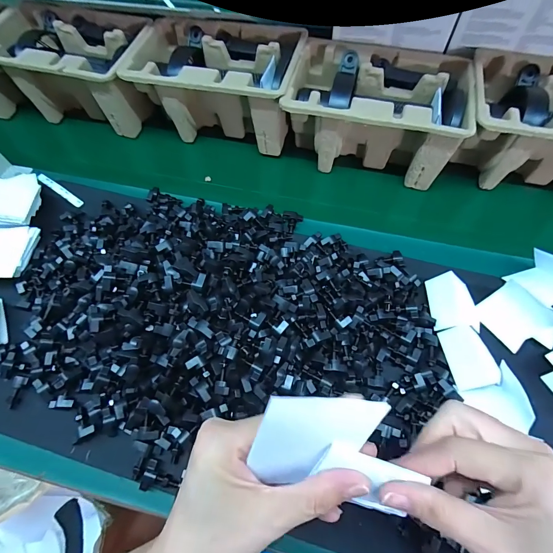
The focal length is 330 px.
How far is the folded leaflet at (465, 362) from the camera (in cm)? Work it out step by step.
Edge pixels: (458, 326), (481, 388)
Actual size ≈ 6.7 cm
Size in the image = √((481 - 458)² + (388 - 326)²) = 66 px
Depth = focal length · actual size / size in the image = 330 · 6.7 / 66 = 33.5 cm
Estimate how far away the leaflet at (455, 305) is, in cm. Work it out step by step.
Edge pixels: (425, 282), (478, 332)
Actual size ≈ 7.9 cm
Size in the image = √((478 - 425)² + (332 - 282)²) = 73 px
Depth = focal length · actual size / size in the image = 330 · 7.9 / 73 = 35.7 cm
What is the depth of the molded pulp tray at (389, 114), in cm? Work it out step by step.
Edge pixels: (279, 106), (475, 106)
Actual size ≈ 26.9 cm
Size in the image = 475 - 279 = 196 px
Depth = focal length · actual size / size in the image = 330 · 26.9 / 196 = 45.3 cm
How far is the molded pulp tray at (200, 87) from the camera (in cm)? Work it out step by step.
Edge pixels: (120, 65), (286, 92)
Actual size ≈ 24.5 cm
Size in the image = √((286 - 120)² + (92 - 65)²) = 168 px
Depth = focal length · actual size / size in the image = 330 · 24.5 / 168 = 48.1 cm
